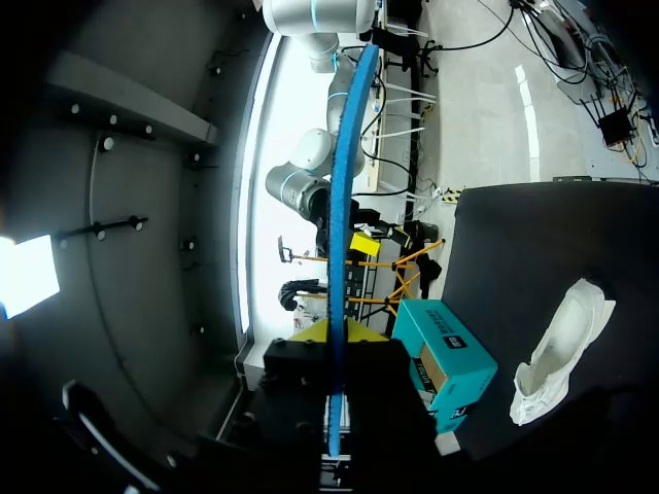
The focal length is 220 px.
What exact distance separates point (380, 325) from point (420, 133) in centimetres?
319.5

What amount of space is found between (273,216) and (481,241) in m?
2.954

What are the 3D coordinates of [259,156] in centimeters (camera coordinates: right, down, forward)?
(-110.8, -127.5, 293.7)

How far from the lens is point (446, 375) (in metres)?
0.340

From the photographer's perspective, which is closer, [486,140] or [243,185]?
[486,140]

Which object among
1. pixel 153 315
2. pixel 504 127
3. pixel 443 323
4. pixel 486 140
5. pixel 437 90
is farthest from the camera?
pixel 437 90

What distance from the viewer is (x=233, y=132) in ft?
8.635

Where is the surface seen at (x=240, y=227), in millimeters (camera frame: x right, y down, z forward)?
(-1341, -204, 2903)

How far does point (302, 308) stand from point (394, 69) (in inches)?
165.30

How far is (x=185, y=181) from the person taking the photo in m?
2.492

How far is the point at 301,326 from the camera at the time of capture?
11.399 feet

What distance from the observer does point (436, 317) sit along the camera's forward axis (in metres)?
0.585

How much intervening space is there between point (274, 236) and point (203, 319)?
1934 mm

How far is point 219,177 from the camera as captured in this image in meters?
2.755

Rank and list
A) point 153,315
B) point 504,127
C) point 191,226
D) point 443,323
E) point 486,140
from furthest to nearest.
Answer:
1. point 191,226
2. point 153,315
3. point 486,140
4. point 504,127
5. point 443,323

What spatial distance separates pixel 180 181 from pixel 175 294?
1.585 m

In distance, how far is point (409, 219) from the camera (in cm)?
319.7

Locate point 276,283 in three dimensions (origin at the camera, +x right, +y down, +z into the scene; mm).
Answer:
(-917, 657, 3329)

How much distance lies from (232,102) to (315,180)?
3260mm

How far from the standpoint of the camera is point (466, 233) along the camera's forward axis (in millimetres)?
592

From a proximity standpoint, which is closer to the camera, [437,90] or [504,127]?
[504,127]

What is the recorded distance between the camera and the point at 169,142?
196.0 centimetres

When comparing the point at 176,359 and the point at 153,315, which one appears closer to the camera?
the point at 153,315
